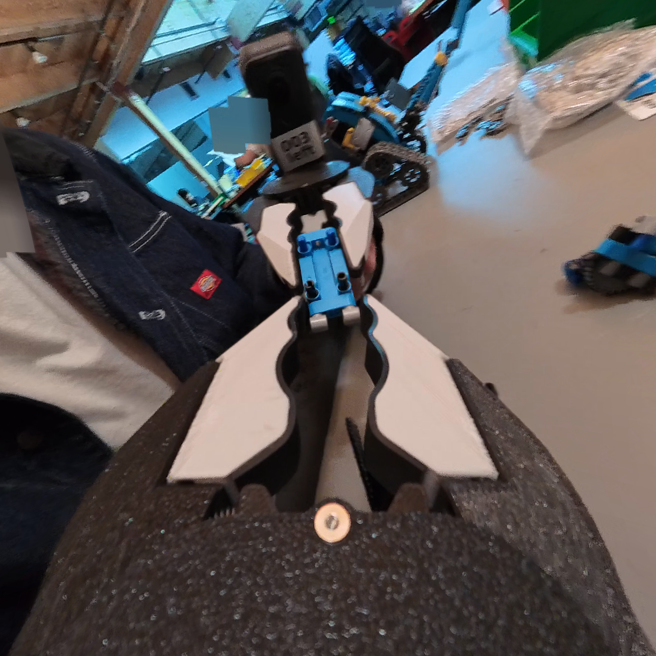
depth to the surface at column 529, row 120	13in
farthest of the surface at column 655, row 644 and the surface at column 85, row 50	the surface at column 85, row 50
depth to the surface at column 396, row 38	96in
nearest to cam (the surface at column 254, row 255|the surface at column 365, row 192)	the surface at column 365, row 192
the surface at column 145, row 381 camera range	11in
